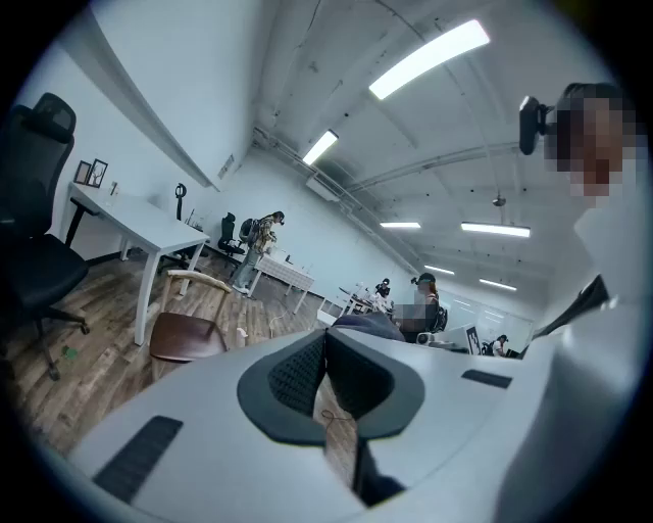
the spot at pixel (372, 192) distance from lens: 3.98 metres
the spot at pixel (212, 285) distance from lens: 0.80 metres
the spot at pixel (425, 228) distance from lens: 4.27 metres
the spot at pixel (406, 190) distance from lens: 3.21 metres
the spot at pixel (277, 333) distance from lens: 1.81 metres
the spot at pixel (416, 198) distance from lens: 3.29 metres
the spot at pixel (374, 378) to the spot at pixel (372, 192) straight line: 4.53 metres
